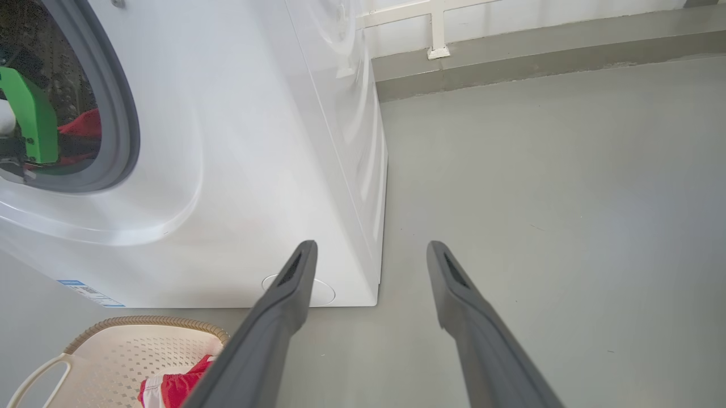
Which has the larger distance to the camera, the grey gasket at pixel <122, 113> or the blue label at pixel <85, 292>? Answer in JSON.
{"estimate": "blue label"}

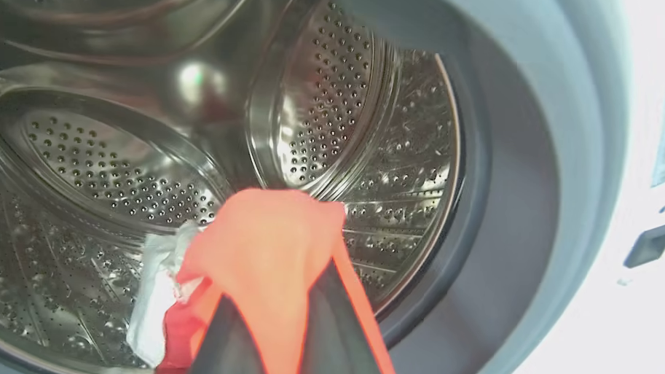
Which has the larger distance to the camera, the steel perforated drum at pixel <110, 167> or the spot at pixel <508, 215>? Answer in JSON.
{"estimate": "steel perforated drum at pixel <110, 167>"}

